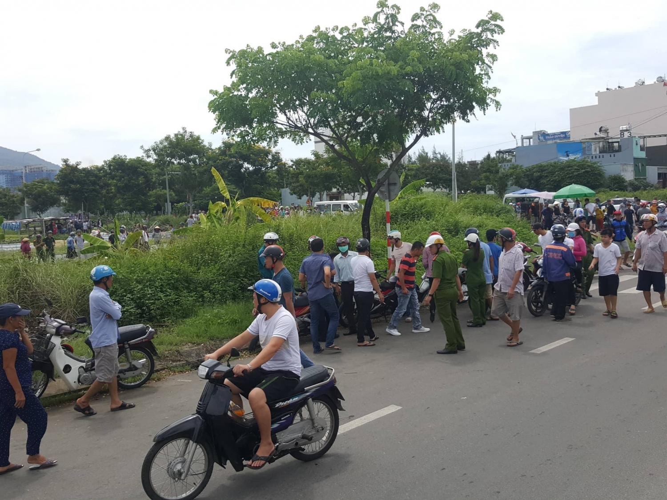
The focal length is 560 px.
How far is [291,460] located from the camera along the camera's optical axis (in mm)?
4918

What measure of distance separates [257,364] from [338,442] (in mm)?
1396

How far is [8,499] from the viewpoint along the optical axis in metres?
4.38

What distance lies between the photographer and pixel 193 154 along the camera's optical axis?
138ft

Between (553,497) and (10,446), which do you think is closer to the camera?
(553,497)

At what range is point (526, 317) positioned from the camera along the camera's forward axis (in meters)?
10.8

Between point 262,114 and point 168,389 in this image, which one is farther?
point 262,114

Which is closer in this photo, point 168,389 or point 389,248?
point 168,389

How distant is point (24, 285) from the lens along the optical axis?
9438mm

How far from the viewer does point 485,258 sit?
1006 cm

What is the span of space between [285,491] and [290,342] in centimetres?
114

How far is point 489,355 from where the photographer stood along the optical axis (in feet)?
26.4

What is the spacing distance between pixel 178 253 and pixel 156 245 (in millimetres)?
1355

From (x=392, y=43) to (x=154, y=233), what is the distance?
1202cm

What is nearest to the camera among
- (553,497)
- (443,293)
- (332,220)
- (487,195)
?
(553,497)

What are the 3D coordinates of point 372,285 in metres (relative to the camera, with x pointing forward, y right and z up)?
(8.83, 0.61, -0.56)

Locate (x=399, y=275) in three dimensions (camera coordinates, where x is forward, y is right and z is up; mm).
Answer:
(9359, 1098, -432)

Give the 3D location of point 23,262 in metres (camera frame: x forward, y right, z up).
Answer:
(9.87, -5.47, -0.21)

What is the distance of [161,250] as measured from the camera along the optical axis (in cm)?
1207

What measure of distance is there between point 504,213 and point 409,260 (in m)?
14.7

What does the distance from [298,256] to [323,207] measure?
18596 millimetres

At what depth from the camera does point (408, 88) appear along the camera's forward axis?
11.5 m

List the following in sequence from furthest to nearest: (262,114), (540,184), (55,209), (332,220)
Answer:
(55,209) → (540,184) → (332,220) → (262,114)
